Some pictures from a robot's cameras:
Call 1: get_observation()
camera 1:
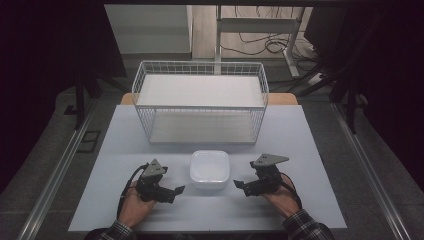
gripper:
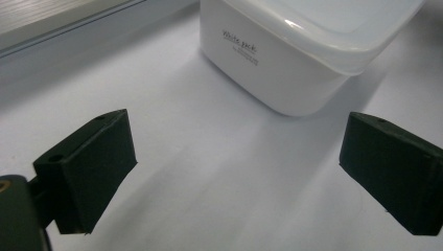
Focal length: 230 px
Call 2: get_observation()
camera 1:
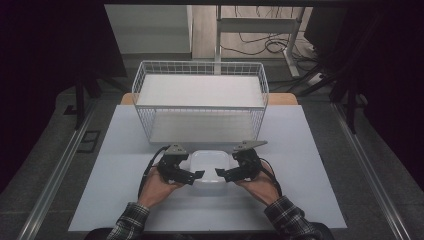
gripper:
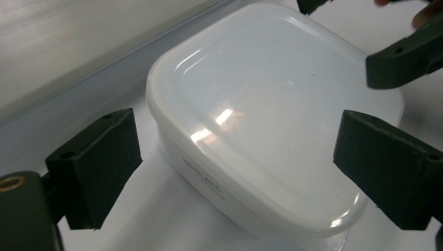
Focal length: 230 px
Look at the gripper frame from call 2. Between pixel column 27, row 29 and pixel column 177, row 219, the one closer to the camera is pixel column 177, row 219.
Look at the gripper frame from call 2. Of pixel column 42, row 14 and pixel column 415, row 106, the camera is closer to pixel column 42, row 14.
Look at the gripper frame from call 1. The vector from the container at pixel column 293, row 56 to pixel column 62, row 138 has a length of 5.3 inches.
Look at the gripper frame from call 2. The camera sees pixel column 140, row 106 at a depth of 6.7 inches.
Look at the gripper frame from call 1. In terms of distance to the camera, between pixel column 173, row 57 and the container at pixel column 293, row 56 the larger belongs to pixel column 173, row 57.
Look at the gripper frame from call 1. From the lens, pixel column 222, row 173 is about 5.1 inches away.
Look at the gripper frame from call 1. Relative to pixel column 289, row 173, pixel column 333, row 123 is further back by 0.9 inches.
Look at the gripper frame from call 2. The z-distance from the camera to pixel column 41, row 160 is 5.4 inches.
